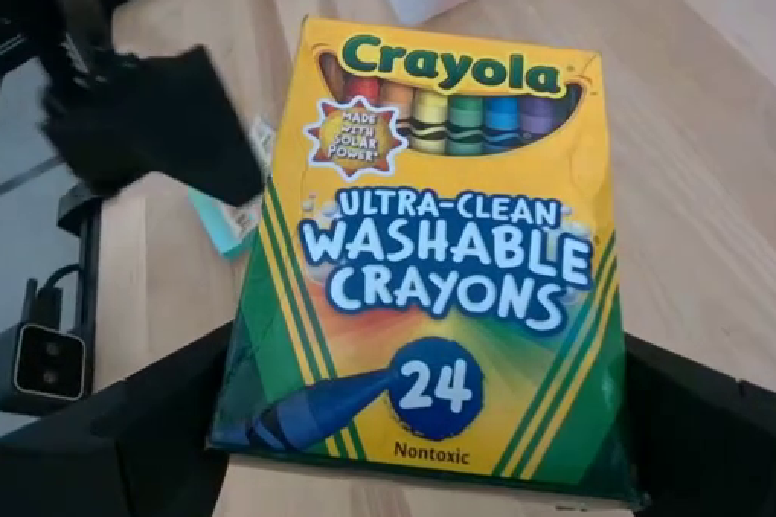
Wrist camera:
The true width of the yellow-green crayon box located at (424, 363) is 6.7 cm.
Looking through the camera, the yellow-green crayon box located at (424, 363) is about 8.3 cm away.
